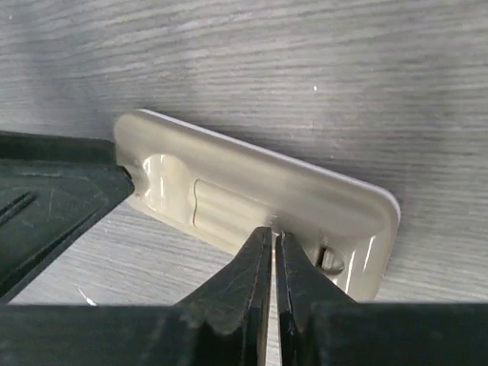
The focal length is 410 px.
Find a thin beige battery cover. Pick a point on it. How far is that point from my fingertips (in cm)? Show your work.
Where the fingertips would meet: pixel (272, 241), depth ≈ 14.9 cm
Thin beige battery cover: pixel (220, 188), depth ≈ 16.4 cm
Ahead = object depth − fingertip depth = 16.4 − 14.9 = 1.5 cm
Right of the fingertips ≈ -2.1 cm
Down from the fingertips ≈ -1.9 cm
Straight-line distance = √(ahead² + right² + down²) = √(1.5² + (-2.1)² + (-1.9)²) = 3.2 cm
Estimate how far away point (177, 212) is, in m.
0.18
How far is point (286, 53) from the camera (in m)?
0.15
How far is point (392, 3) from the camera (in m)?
0.13
